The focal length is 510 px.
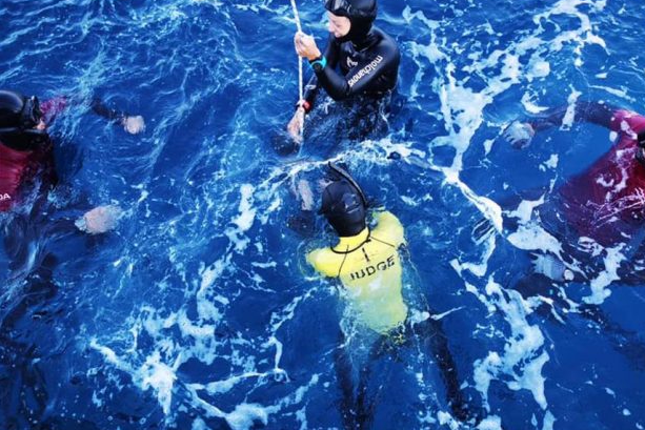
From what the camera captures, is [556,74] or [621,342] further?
[556,74]

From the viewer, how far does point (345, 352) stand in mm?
5330

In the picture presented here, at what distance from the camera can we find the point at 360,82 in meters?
6.04

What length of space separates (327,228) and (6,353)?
3.71 meters

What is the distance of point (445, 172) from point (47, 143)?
519 cm

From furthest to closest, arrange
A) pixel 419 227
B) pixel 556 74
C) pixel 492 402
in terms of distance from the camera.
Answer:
pixel 556 74 → pixel 419 227 → pixel 492 402

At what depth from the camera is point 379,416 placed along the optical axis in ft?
16.6

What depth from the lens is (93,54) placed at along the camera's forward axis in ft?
27.6

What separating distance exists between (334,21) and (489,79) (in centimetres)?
311

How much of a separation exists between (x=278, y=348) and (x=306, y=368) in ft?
1.23

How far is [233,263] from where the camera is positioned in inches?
240

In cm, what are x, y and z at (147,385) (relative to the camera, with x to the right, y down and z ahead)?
(-179, 174, 538)

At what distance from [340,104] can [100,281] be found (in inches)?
148

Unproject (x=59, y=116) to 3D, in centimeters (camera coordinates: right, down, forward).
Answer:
(-381, -144, 755)

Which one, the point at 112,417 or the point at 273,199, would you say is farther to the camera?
the point at 273,199

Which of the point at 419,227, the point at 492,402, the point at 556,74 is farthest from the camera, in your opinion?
the point at 556,74

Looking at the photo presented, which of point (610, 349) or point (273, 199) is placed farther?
point (273, 199)

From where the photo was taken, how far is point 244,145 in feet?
23.2

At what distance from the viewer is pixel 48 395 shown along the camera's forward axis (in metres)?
5.39

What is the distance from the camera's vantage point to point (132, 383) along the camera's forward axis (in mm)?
5397

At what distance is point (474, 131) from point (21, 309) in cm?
608

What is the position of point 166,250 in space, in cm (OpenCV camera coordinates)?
(-186, 43, 622)

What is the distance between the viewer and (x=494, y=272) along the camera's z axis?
5.94 meters
